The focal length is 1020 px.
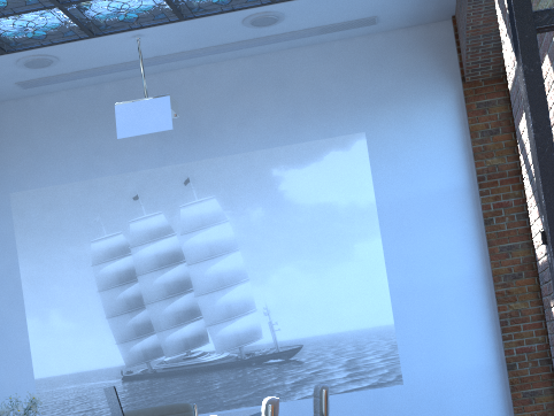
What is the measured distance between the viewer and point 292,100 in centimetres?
967

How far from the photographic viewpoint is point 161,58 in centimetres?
944

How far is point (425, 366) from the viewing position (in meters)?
9.15

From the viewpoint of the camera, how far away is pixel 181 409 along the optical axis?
7.08 m

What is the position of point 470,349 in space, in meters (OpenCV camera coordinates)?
(1.76, 1.28, 9.10)

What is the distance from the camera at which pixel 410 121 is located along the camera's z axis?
9473mm

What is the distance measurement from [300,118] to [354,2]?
132cm

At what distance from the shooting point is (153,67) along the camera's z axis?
9.71m

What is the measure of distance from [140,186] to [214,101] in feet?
3.48

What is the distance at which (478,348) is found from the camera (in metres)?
9.10

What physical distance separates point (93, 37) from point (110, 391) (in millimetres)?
3982

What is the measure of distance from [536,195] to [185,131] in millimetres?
5174

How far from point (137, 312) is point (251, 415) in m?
4.01

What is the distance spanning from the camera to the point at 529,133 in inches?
86.4

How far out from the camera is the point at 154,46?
30.0 ft

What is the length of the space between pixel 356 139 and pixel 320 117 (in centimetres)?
40

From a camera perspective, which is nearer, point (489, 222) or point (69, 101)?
point (489, 222)

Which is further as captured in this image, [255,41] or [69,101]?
[69,101]

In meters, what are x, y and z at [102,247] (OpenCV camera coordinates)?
(-1.65, 0.38, 9.76)

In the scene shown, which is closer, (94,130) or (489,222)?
(489,222)

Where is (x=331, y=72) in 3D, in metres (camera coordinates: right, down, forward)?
(0.51, -1.25, 9.65)
